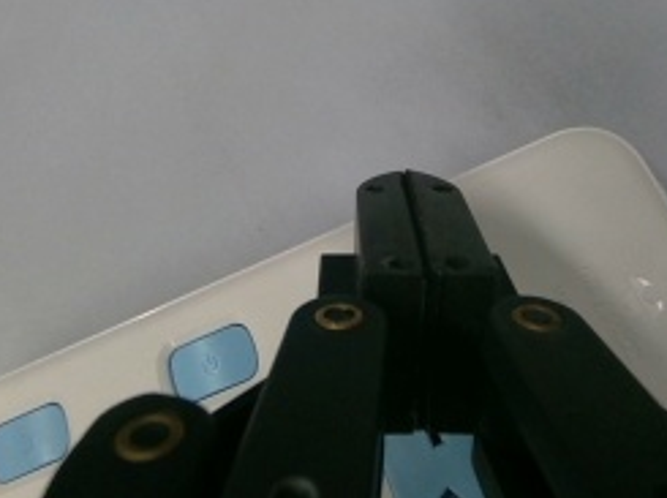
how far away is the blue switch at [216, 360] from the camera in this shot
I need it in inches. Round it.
5 in
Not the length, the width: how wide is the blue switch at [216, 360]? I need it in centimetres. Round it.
1 cm
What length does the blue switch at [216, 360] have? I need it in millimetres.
18 mm
